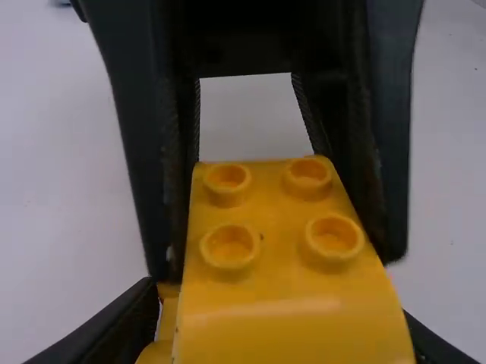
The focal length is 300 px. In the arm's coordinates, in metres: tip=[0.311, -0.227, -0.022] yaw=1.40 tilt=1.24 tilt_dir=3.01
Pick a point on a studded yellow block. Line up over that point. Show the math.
Studded yellow block: at (282, 250)
Spot straight below the gripper: (251, 292)
Gap right in the image: about 0.010 m
Gap up in the image: about -0.015 m (measured in the arm's xy plane; from this camera angle, the point appears above the landing spot)
Image right, in the arm's axes = (cos(yaw), sin(yaw)) = (cos(1.40), sin(1.40)) = (0.170, 0.985)
Image up, in the arm's axes = (-sin(yaw), cos(yaw)) = (-0.985, 0.170)
Move = gap right * image right + gap up * image up = 0.010 * (0.170, 0.985) + (-0.015) * (-0.985, 0.170) = (0.016, 0.007) m
Target = tip + move = (0.311, -0.227) + (0.016, 0.007) = (0.327, -0.220) m
Distance to move = sqrt(0.016^2 + 0.007^2) = 0.017 m
Already lined up (within 0.02 m)? 0.017 < 0.02, so yes
